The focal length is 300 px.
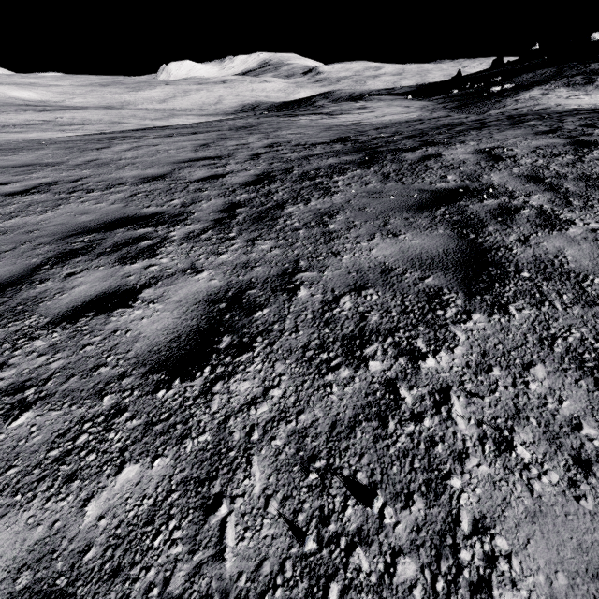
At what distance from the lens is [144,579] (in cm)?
101

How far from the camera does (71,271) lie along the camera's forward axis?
2818mm

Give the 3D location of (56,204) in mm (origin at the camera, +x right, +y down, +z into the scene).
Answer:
(-3751, -1467, 4625)

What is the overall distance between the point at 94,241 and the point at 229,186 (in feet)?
7.95

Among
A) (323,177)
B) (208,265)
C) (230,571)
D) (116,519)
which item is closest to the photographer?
(230,571)

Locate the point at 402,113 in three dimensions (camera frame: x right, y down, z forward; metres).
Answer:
(6.53, -11.74, 18.92)

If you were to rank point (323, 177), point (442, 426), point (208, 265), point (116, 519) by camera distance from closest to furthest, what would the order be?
point (116, 519)
point (442, 426)
point (208, 265)
point (323, 177)

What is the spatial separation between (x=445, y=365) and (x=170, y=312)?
1876 mm

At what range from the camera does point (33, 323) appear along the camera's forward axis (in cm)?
219

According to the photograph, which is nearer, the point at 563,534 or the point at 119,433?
the point at 563,534

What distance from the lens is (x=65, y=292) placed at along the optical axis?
2521 mm

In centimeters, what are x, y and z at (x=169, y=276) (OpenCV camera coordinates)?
(-115, -20, 267)

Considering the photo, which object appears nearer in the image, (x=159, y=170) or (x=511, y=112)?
(x=159, y=170)

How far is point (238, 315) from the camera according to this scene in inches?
85.0

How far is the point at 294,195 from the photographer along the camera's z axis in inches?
176

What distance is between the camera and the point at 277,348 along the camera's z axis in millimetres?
1848

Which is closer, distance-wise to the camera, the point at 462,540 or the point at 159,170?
the point at 462,540

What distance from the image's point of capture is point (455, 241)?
281cm

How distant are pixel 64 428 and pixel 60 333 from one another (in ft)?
2.86

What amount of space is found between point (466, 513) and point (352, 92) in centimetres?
9249

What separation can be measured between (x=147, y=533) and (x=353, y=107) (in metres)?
29.5

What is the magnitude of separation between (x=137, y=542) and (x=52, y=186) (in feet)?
21.6

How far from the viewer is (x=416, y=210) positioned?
11.5 feet
